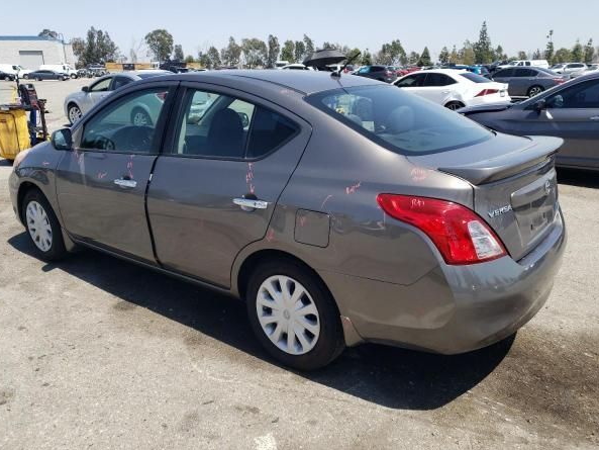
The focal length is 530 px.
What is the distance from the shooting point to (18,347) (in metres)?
3.34

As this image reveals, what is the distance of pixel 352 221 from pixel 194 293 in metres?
2.01

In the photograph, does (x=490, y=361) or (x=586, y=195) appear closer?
(x=490, y=361)

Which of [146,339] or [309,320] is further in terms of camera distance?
[146,339]

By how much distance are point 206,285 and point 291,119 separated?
4.05 feet

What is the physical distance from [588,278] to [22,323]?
14.4ft

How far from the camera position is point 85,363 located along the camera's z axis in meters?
3.15

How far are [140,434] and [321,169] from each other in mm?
1593

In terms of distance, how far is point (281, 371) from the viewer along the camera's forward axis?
3.08 m

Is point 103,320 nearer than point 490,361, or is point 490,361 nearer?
point 490,361

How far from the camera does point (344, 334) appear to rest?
110 inches

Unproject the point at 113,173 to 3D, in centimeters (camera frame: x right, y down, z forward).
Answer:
(-135, -37, 381)

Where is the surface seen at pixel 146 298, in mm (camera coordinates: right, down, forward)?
(-1180, 571, 4059)

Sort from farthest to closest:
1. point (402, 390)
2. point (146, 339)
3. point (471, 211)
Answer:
1. point (146, 339)
2. point (402, 390)
3. point (471, 211)

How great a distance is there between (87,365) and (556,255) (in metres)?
2.77

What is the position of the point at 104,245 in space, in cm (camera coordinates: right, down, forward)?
(-153, 16, 411)

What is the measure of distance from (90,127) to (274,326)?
2.31 metres

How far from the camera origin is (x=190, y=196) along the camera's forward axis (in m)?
3.28

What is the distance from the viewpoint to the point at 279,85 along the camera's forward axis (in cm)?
320

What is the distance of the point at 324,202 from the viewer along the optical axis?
8.76ft

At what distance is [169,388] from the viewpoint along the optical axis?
9.53 feet

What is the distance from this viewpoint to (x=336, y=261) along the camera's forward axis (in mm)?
2640

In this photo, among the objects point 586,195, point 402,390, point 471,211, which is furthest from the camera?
point 586,195
